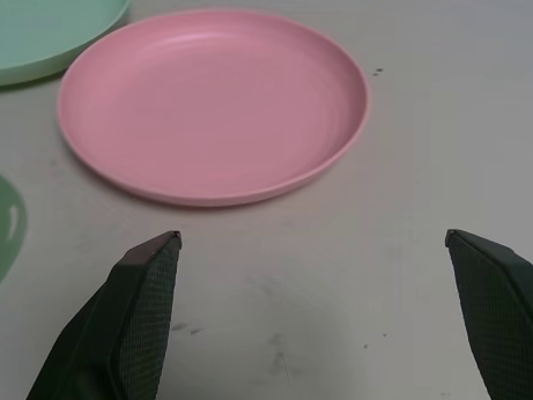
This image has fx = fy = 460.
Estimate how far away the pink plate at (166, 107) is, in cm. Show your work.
True size ≈ 18.7 cm
Endpoints: (58, 107), (368, 107)
Size in the image = 368 − 58 = 310 px
Distance from the camera = focal length × true size / size in the image = 460 × 18.7 / 310 = 27.7 cm
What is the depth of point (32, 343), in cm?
20.1
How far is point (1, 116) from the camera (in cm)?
28.1
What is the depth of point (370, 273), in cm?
23.1
